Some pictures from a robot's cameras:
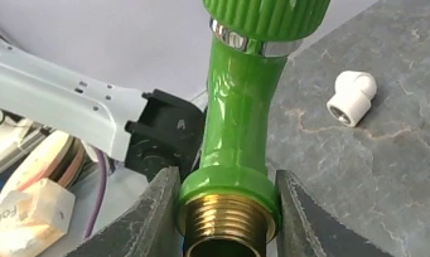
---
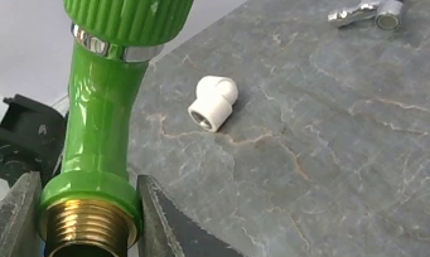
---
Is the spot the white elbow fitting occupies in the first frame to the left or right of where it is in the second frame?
right

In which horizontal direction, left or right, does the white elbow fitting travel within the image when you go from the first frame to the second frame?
left

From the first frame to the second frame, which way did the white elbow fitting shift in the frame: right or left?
left

